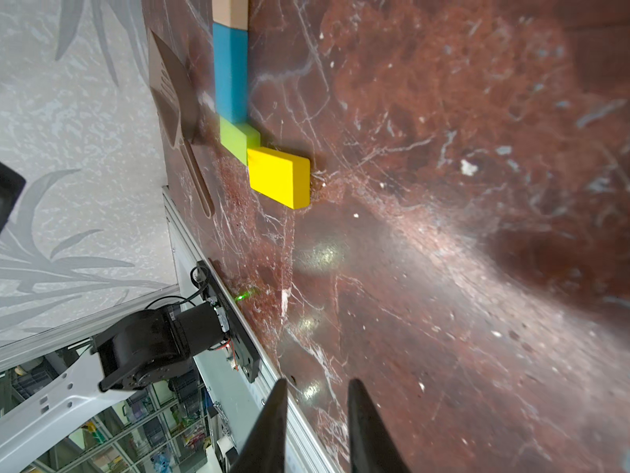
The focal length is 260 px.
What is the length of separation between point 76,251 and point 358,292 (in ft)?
2.063

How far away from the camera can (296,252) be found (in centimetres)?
21.8

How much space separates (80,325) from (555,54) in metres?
0.868

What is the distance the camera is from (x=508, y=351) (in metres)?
0.110

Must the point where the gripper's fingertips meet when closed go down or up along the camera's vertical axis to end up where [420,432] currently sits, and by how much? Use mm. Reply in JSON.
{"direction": "down", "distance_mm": 60}

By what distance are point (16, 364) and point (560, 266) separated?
2.945 ft

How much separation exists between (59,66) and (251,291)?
42.3cm

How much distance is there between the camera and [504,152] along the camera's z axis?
0.307 ft

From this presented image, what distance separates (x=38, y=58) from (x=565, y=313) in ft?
2.003

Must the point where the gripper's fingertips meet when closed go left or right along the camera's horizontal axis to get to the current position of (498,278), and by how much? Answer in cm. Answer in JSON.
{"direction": "right", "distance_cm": 7.2}

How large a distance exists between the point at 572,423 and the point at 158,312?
405 mm

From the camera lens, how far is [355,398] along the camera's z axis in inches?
3.22

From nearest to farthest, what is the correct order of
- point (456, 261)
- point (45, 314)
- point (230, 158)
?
point (456, 261) → point (230, 158) → point (45, 314)

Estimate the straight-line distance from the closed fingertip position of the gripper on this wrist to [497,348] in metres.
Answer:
0.079

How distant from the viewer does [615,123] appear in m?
0.073

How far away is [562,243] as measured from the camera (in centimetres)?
8.8

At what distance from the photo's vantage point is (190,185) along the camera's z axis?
1.330 feet

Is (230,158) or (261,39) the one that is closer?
(261,39)

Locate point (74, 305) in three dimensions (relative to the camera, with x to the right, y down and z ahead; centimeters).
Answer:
(-53.8, 14.3, 59.5)

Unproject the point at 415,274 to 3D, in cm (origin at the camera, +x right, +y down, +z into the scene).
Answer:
(5.1, 1.8, 13.5)

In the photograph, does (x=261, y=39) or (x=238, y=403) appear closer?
(x=261, y=39)

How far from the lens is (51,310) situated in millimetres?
569

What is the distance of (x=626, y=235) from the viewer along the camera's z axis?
7.6cm

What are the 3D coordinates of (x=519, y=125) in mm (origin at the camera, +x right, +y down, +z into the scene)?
(69, -35, 89)

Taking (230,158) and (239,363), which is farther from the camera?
(239,363)

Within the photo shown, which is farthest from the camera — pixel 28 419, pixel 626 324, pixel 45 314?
pixel 45 314

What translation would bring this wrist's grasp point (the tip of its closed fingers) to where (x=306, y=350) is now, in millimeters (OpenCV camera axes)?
(-9, 48, 152)
